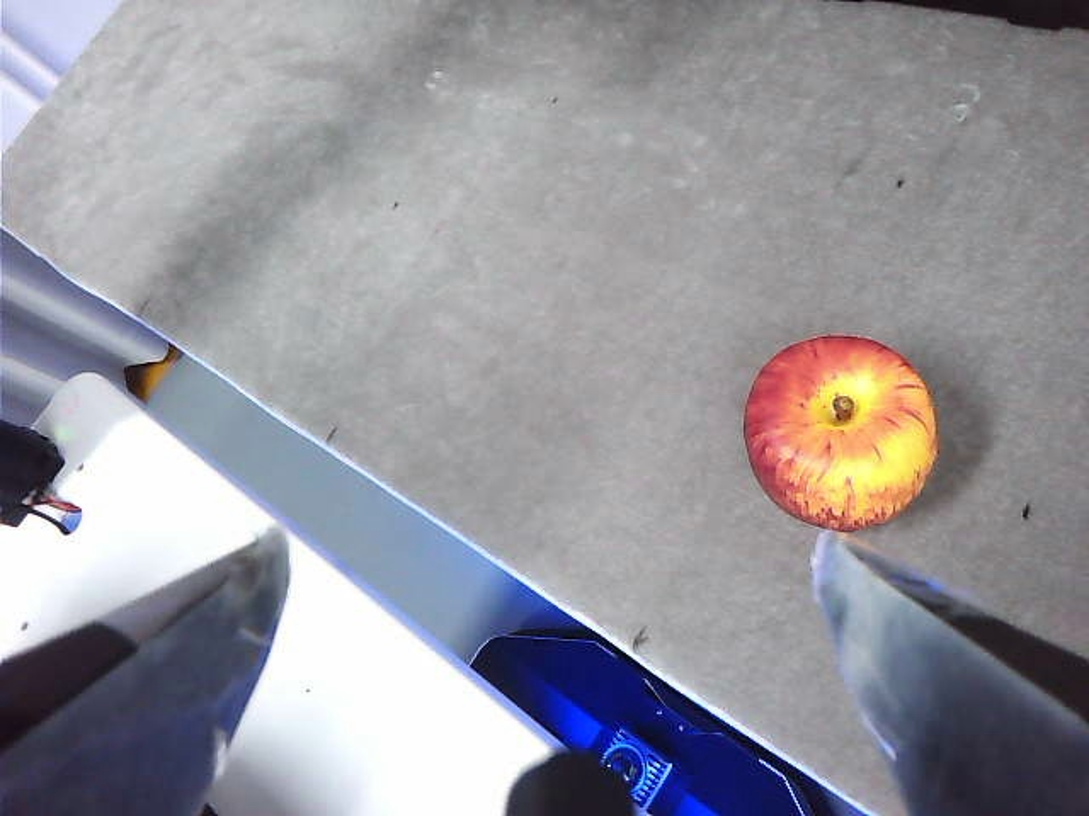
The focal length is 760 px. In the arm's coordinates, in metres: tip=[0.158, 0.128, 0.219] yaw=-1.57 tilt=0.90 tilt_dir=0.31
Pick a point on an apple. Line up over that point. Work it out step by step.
Apple: at (843, 430)
Spot straight below the gripper: (734, 695)
Error right in the picture ≈ 0.055 m
Error up in the picture ≈ 0.080 m
Picture right, in the arm's axes = (cos(yaw), sin(yaw)) = (cos(-1.57), sin(-1.57)) = (0.001, -1.000)
Picture up, in the arm's axes = (-sin(yaw), cos(yaw)) = (1.000, 0.001)
Move = error right × picture right + error up × picture up = 0.055 × (0.001, -1.000) + 0.080 × (1.000, 0.001) = (0.080, -0.055) m
Target = tip + move = (0.158, 0.128) + (0.080, -0.055) = (0.238, 0.073) m
Length of the move = √(0.080² + (-0.055)²) = 0.097 m
Lined up already (within 0.02 m)? 0.097 ≥ 0.02, so no
